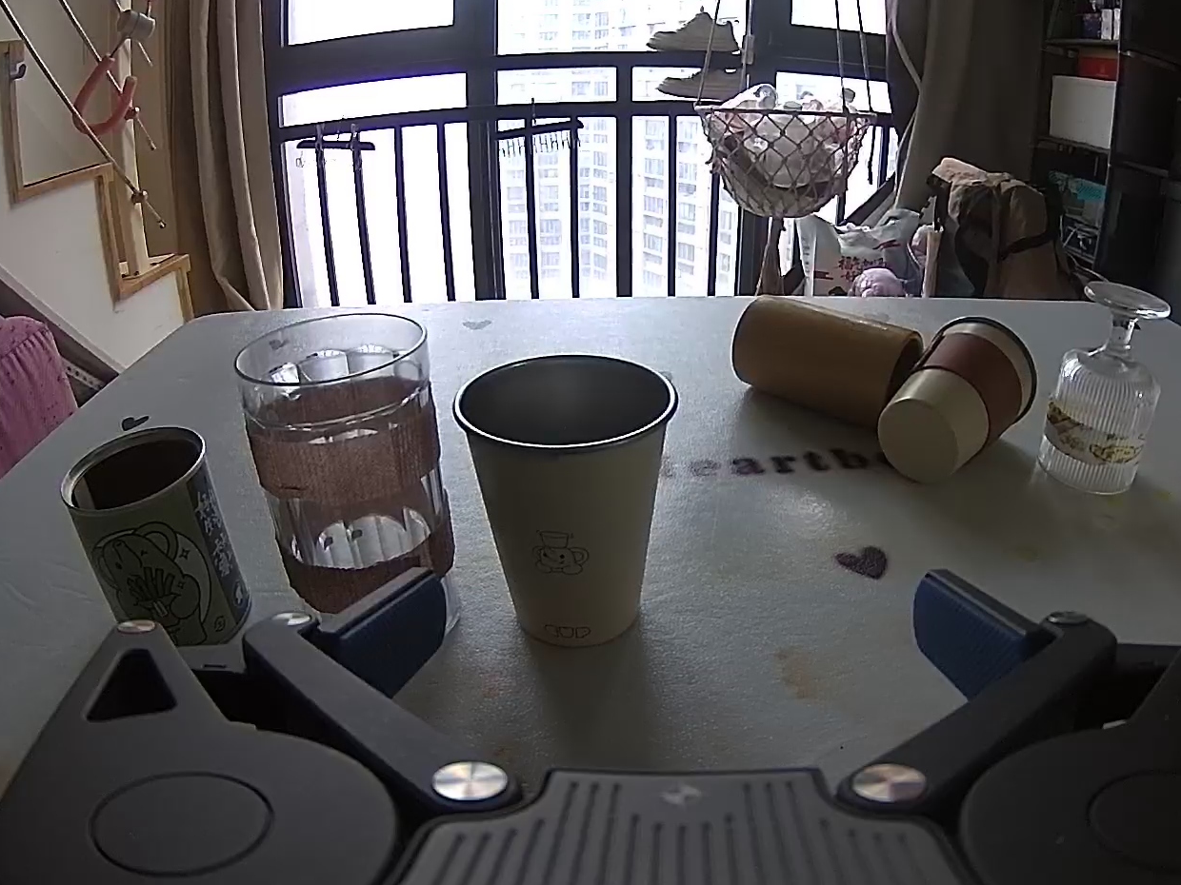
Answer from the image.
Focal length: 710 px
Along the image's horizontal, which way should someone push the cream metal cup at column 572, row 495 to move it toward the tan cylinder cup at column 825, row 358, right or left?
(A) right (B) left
A
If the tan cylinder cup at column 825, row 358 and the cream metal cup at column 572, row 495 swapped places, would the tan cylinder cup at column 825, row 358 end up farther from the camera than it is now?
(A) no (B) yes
A
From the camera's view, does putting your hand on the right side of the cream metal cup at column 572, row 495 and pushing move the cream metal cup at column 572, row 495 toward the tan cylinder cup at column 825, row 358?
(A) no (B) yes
A
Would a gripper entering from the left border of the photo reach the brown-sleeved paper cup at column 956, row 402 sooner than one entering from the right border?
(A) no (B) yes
A
